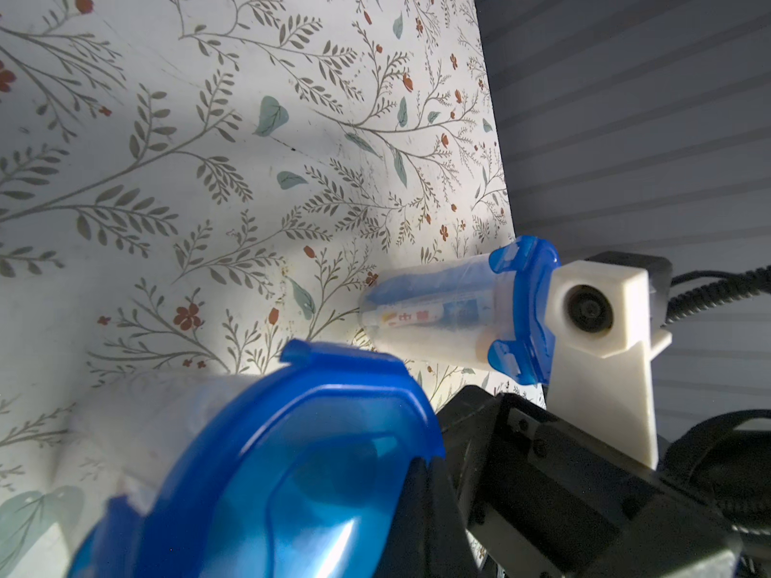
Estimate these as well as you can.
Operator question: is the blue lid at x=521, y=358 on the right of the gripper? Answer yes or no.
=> yes
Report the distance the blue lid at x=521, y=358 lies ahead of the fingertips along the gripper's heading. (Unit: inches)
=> around 3.4 inches
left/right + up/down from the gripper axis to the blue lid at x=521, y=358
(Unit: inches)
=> 2.3 inches right, 1.1 inches down
